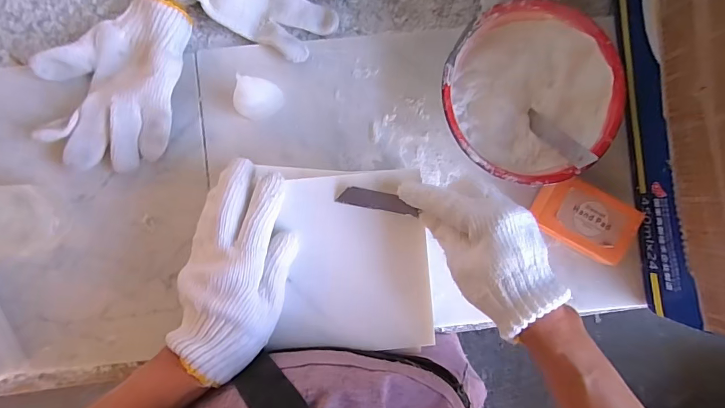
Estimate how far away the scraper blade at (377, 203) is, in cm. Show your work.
Opposite edges: (339, 194), (419, 210)
Actual span: about 6.9 cm
Span in pixels = sqrt((419 - 339)^2 + (210 - 194)^2) = 82 px
Focal length: about 410 px
Distance from the camera = focal length * actual span / span in pixels = 410 * 6.9 / 82 = 34.5 cm
